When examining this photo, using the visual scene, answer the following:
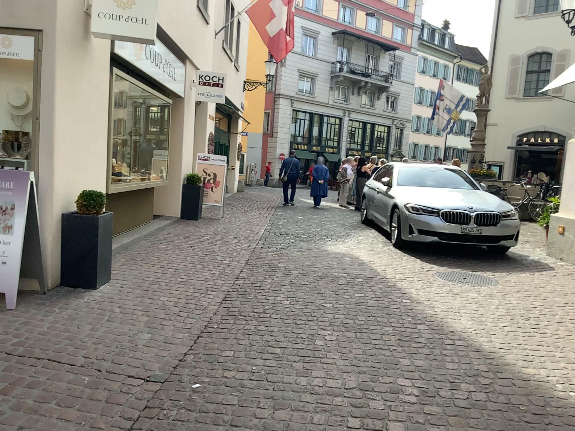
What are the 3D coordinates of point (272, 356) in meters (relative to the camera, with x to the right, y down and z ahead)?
(-0.08, 0.96, 3.26)

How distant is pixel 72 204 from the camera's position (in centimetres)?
451

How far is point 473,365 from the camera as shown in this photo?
10.5 feet

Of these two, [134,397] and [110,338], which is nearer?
[134,397]

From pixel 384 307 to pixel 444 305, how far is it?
0.61 metres

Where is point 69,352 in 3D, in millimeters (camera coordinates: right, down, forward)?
(-1389, 891, 3111)

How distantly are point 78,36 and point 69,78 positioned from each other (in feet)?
1.31

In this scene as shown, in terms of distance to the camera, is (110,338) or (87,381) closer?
(87,381)

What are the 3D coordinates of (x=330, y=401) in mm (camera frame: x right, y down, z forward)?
(265, 1042, 2672)

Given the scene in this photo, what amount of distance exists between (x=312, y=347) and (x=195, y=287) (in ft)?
5.79

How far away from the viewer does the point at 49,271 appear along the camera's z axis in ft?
14.1

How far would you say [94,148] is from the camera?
4.84 meters

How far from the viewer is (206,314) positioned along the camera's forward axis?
13.4ft

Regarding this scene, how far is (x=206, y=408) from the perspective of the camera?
101 inches

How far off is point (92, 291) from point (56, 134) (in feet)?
4.70

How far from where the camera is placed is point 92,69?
462 cm

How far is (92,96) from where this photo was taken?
4676mm

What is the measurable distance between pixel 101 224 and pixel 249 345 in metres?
1.92

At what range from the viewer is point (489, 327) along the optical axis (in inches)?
155

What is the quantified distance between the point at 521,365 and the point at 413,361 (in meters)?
0.72
